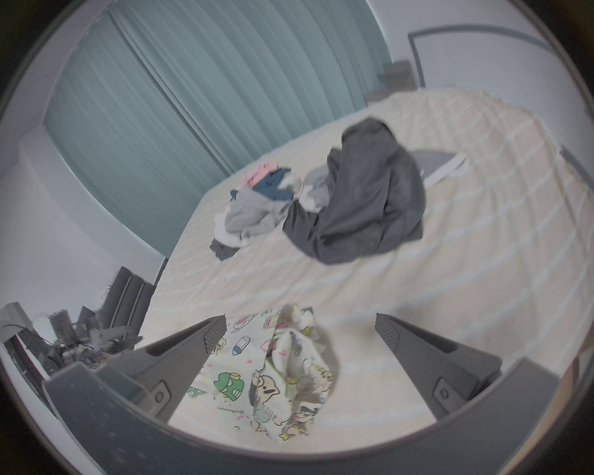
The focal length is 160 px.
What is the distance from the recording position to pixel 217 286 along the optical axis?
0.42m

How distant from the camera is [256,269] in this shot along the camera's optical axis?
0.40 metres

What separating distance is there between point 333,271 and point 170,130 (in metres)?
1.64

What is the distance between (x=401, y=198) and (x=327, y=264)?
17.5 cm

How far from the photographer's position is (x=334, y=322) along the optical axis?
0.771ft

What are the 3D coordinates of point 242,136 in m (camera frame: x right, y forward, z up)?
(-0.449, 1.160, 0.844)

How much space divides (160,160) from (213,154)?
22.17 inches

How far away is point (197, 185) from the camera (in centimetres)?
139.8

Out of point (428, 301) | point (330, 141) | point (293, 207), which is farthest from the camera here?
point (330, 141)

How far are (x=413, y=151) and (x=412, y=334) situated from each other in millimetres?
503

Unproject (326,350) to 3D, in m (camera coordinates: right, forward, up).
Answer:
(0.047, 0.212, -0.173)

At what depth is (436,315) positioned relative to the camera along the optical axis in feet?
0.54

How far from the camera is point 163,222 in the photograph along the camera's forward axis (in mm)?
1609

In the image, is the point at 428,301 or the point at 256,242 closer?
the point at 428,301

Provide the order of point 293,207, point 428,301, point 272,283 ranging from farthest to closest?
point 293,207
point 272,283
point 428,301

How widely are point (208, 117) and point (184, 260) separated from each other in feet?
3.69

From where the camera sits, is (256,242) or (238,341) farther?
(256,242)

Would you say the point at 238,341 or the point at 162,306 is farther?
the point at 162,306

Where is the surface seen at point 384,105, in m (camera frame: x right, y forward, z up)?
(0.541, 0.733, 0.810)

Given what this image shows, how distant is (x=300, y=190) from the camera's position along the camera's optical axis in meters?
0.51

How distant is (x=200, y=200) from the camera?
5.003 ft

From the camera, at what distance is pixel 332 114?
43.95 inches

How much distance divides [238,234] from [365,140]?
1.346ft
